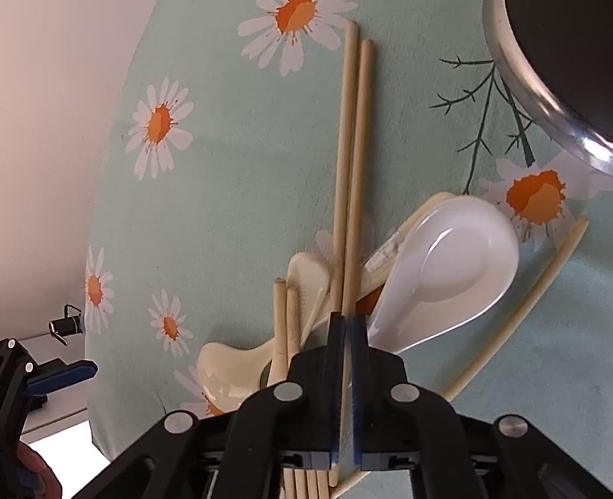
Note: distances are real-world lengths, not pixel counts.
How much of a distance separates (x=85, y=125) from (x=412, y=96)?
53.76 inches

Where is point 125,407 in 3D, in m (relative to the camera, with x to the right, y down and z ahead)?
(-0.147, 0.123, 0.228)

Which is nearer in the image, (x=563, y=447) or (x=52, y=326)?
(x=563, y=447)

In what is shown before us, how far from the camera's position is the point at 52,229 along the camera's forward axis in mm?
1108

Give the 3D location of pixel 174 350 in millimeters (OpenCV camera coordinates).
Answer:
(-79, 59, 190)

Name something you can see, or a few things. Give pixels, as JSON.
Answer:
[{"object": "white wall", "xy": [39, 34]}]

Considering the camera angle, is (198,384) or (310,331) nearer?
(310,331)

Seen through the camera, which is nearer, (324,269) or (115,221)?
(324,269)

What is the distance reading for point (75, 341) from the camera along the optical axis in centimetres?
114.2

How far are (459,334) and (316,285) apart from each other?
2.30 inches

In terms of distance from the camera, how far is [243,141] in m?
0.16

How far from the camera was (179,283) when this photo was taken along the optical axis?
18.2 centimetres

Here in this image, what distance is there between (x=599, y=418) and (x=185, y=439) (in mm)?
153

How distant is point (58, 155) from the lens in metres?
1.02

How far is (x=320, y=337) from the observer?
0.14m

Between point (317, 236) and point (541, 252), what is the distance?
0.09m

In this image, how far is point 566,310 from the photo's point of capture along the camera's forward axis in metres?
0.10

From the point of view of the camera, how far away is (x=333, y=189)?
0.457 feet
